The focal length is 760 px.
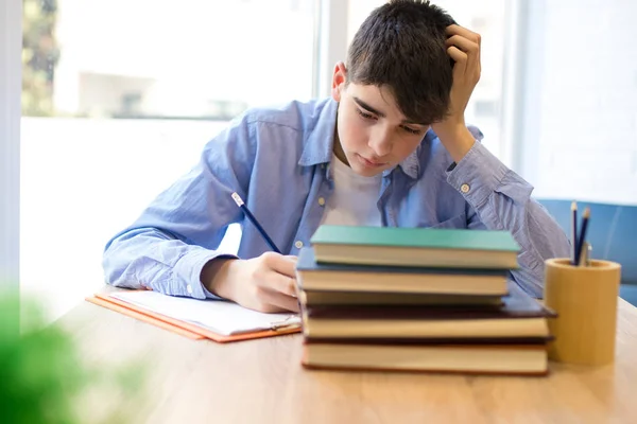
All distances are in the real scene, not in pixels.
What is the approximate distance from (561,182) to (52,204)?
1621mm

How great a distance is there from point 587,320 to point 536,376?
0.29ft

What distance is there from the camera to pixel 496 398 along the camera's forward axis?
72cm

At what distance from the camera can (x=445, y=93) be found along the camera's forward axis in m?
1.27

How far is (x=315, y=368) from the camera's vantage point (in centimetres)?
79

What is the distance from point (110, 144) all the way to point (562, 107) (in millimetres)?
1458

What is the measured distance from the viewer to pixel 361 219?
1.51m

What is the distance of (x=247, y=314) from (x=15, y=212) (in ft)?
4.44

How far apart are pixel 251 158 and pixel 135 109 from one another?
1008mm

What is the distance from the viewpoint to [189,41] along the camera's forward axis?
2404 mm

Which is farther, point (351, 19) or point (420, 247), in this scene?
point (351, 19)

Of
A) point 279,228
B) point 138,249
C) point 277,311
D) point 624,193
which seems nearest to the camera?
point 277,311

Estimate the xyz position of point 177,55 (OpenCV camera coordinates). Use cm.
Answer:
(-44, -49, 240)

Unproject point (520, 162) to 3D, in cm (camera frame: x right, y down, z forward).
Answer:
(71, -17, 268)

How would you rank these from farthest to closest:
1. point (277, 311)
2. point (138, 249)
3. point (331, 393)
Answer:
point (138, 249) → point (277, 311) → point (331, 393)

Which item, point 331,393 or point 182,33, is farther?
point 182,33

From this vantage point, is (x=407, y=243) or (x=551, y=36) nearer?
(x=407, y=243)

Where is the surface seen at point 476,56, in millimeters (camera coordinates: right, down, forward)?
(274, -271, 1330)

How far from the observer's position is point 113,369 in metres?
0.22

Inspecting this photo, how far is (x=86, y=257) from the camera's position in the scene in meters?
2.33

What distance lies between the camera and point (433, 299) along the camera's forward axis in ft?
2.57

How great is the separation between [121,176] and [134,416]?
2.25m

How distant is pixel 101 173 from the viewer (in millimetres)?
2357
